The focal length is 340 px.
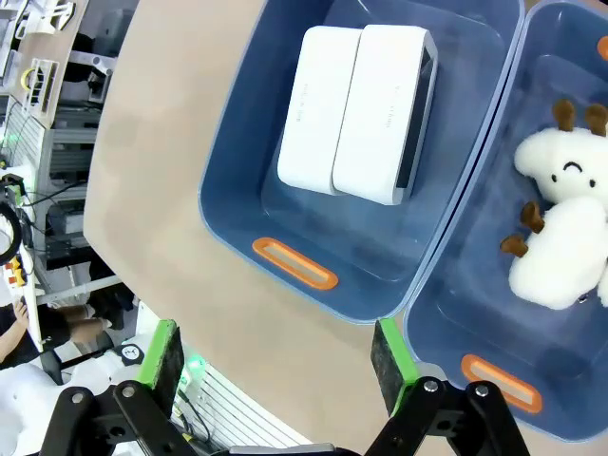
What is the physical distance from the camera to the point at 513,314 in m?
0.26

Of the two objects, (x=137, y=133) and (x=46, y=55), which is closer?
(x=137, y=133)

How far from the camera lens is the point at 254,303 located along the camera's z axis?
373mm

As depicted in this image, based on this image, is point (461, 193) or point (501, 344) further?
point (501, 344)

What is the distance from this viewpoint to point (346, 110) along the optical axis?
24.6 centimetres

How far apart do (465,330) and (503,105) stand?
0.645ft

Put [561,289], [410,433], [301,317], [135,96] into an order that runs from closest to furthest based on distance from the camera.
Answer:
[410,433]
[561,289]
[301,317]
[135,96]

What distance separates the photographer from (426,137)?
10.73 inches

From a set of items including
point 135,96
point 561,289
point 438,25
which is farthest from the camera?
point 135,96

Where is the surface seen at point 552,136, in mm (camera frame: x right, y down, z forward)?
(177, -70, 193)

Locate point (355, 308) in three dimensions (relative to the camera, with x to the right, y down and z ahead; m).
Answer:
(0.040, 0.057, 0.261)

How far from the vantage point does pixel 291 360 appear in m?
0.36

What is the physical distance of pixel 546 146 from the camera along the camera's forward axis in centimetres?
19.6

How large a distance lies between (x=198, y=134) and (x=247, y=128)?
0.11 meters

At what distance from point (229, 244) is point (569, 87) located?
0.33 m

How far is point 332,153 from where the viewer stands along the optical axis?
25.4 centimetres

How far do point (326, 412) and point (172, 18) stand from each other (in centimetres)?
53.6

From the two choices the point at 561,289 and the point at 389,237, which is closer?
the point at 561,289

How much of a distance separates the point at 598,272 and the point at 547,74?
0.16 metres

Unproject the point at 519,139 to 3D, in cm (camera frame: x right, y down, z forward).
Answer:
(17.7, -7.9, 23.8)

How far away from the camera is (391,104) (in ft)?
0.75

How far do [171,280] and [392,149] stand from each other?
327 millimetres

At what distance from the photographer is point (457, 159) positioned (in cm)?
26.3
